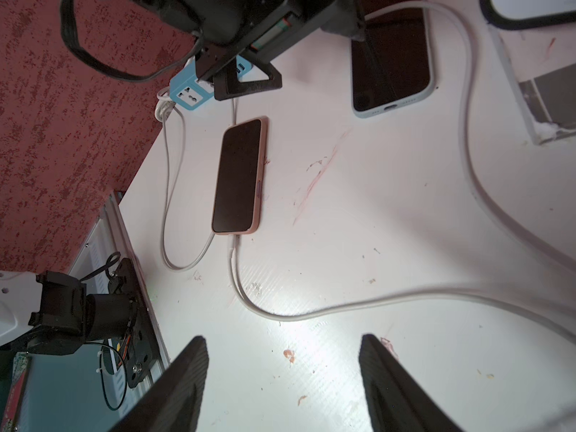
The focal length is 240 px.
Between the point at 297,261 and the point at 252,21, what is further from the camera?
the point at 297,261

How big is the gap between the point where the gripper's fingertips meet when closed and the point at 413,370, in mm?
145

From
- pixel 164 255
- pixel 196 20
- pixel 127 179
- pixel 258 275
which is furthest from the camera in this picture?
pixel 127 179

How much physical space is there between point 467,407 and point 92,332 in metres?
0.43

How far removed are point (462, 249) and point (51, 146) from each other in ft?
2.23

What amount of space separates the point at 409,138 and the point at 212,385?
327mm

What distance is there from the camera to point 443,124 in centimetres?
21.3

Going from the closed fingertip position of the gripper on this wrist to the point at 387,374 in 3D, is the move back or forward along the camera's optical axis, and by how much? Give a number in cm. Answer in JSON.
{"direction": "back", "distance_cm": 2.2}

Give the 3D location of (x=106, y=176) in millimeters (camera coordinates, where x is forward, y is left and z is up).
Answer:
(554, 428, 86)

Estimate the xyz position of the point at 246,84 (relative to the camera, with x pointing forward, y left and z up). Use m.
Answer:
(0.230, 0.041, 0.118)

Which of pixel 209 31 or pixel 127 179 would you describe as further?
pixel 127 179

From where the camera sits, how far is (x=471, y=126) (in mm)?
202

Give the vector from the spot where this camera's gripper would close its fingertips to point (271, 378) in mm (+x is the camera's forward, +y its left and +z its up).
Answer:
(151, 15, -104)

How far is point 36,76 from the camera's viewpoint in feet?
1.31

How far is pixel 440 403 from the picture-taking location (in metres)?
0.17

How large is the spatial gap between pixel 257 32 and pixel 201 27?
0.04 metres

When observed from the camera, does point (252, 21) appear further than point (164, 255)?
No

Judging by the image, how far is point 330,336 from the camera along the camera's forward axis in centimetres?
22.5

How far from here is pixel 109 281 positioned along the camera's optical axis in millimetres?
458

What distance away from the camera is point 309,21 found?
0.14 metres

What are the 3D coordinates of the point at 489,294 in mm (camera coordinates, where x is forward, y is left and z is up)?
(174, -139, -51)

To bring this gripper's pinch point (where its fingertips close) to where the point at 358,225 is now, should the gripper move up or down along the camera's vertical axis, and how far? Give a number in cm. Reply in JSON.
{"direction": "up", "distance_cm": 4.1}

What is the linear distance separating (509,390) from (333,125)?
0.804 feet

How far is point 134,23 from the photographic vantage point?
0.44 meters

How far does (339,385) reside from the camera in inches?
8.35

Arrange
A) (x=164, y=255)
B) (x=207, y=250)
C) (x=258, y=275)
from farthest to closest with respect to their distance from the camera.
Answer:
1. (x=164, y=255)
2. (x=207, y=250)
3. (x=258, y=275)

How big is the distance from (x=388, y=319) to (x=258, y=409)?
15.9 centimetres
